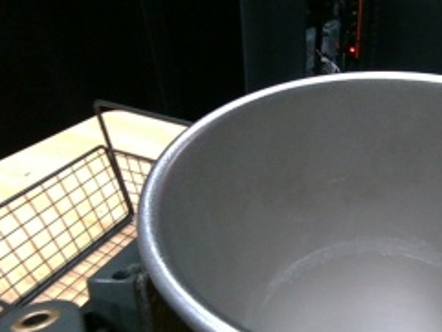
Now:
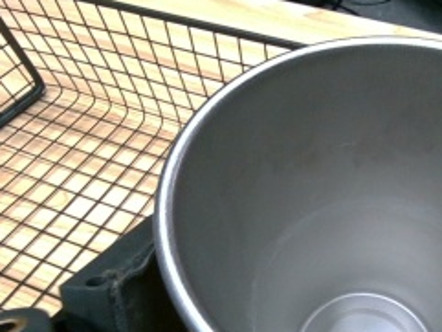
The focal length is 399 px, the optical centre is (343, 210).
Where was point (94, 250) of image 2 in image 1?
hidden
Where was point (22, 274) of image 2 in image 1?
out of view
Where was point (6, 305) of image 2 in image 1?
out of view
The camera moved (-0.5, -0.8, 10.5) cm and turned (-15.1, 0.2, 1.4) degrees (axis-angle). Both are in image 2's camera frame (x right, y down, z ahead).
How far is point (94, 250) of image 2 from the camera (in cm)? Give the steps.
Same point in image 1: hidden, so can't triangulate
Estimated depth ≈ 19.0 cm
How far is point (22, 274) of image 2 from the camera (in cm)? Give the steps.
Same point in image 1: out of view, so can't triangulate
Estimated depth ≈ 18.2 cm
